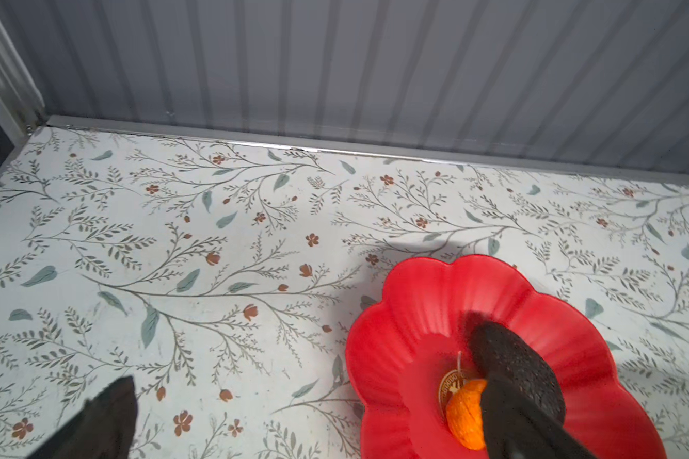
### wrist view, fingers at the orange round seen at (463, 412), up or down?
down

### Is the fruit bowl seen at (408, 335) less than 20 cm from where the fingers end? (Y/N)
N

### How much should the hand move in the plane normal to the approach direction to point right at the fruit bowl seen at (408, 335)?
10.5 cm right; 18.5 cm down

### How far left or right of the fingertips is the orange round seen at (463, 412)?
13.7 cm right

